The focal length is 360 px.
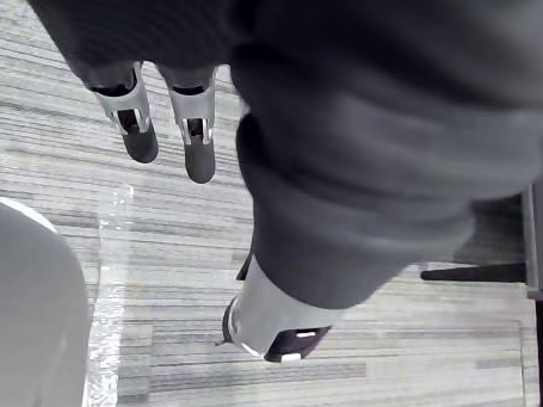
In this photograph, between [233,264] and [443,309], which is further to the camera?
[443,309]

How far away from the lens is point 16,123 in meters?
0.533

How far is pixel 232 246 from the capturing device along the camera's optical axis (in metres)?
0.675

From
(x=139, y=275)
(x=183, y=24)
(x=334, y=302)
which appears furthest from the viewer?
(x=139, y=275)

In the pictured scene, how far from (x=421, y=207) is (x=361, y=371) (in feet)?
2.641

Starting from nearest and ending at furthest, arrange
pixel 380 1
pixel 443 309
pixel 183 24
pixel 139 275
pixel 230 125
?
pixel 380 1 → pixel 183 24 → pixel 139 275 → pixel 230 125 → pixel 443 309

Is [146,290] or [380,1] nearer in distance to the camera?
[380,1]

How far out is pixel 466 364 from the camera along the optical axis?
91.8 cm

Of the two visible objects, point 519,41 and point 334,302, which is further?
point 334,302

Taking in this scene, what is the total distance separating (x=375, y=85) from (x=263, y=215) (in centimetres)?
3.2

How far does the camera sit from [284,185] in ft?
0.205

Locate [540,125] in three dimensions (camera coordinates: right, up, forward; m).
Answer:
(0.037, 0.011, 0.054)

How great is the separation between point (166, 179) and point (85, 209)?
14.5cm

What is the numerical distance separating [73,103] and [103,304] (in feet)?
1.090

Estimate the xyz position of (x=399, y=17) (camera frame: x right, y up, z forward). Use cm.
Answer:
(1.4, 2.1, 4.3)

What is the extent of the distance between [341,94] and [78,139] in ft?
2.042

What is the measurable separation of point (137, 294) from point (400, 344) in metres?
0.595

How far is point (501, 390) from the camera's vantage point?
96.3 cm

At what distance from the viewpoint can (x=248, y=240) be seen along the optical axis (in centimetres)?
69.4

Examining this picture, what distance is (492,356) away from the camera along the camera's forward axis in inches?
38.15

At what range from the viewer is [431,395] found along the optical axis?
2.777 feet

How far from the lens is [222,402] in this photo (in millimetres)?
616

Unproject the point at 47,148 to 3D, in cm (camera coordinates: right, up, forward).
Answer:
(-35.0, 8.5, 54.7)
